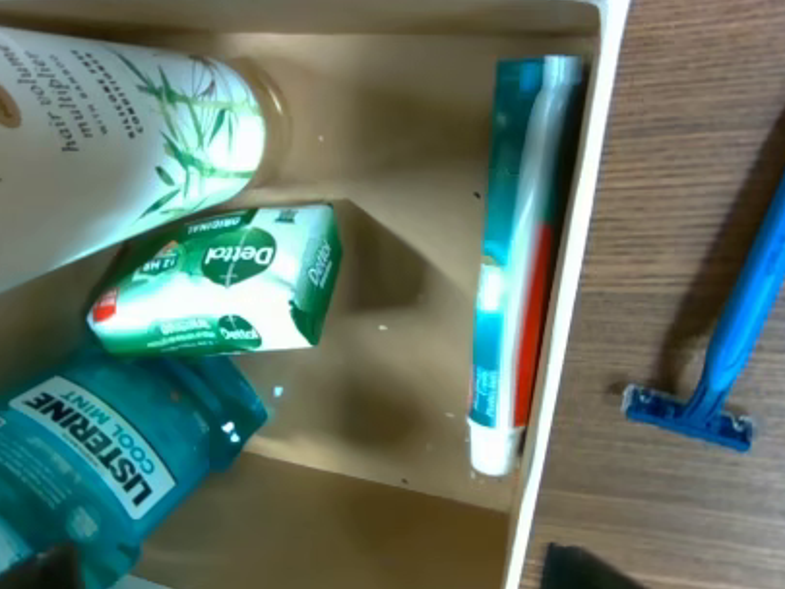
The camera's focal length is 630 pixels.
1. As pictured, is the blue razor at <692, 417> to the left or the right of the gripper fingers?
Right.
2. To put the blue razor at <692, 417> where the container at <353, 580> is, should it go right or left in the photo?
Left.
3. In this photo, is the green soap packet at <223, 285> on the right or the left side of the gripper?
Left.
4. Which way does the green soap packet at <223, 285> have to go in the picture to reach the blue razor at <692, 417>? Up or down?
Down.
5. Should the gripper move down or up in the image if it needs to close in on the container at <353, 580>?
Down.
6. Does the gripper undershoot the blue razor at <692, 417> with its fingertips when it advances 6.6 centimetres in its pointing direction? True or false?
True.
